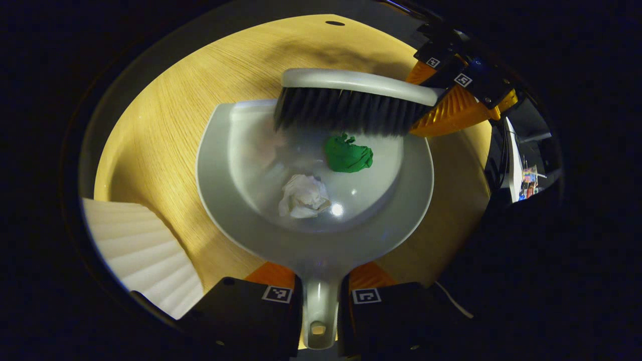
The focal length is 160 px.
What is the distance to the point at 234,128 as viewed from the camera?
5.62 inches

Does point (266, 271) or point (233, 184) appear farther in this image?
point (233, 184)

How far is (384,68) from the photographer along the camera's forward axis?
190 millimetres

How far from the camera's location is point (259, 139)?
148 mm

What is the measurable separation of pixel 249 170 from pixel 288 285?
122 millimetres

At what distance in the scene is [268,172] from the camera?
0.151 meters

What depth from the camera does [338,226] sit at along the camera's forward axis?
0.507ft

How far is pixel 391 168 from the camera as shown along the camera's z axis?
160 millimetres

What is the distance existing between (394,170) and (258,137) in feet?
0.488

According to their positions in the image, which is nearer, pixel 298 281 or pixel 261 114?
pixel 298 281

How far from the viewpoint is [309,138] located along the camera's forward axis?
0.152 meters

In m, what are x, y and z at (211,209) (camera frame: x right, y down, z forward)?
(-0.085, 0.024, 0.104)

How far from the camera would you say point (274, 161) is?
5.95 inches

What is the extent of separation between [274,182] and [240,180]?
3.6 cm

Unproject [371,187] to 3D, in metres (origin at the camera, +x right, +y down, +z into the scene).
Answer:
(0.053, 0.005, 0.159)

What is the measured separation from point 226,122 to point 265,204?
107mm
